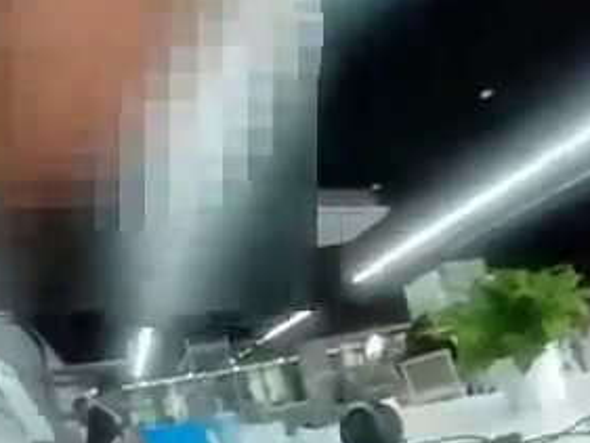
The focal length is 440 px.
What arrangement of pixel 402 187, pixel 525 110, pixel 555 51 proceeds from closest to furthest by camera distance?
pixel 555 51 → pixel 525 110 → pixel 402 187

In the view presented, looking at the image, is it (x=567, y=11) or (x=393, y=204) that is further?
(x=393, y=204)

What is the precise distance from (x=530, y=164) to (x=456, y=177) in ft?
2.49

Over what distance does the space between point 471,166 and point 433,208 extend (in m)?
0.82

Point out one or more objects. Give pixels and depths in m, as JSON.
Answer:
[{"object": "potted plant", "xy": [509, 322], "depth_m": 0.811}]

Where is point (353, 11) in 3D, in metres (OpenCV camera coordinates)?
(0.288, -1.239, 2.404)

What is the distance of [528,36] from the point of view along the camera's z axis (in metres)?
2.53

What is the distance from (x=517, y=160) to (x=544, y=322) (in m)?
3.73

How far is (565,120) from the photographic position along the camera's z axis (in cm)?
338.8

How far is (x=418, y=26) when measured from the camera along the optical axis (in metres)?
2.51

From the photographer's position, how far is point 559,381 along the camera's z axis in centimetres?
79.9

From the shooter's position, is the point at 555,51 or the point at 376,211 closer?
the point at 555,51

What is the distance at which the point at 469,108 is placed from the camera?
3273mm

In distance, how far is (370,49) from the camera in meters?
2.69

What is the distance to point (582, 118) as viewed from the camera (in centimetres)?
334.4

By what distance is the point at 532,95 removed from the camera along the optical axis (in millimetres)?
3107

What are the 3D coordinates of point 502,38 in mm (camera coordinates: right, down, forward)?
(1315, -1265, 2572)

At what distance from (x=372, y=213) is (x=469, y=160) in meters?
1.15
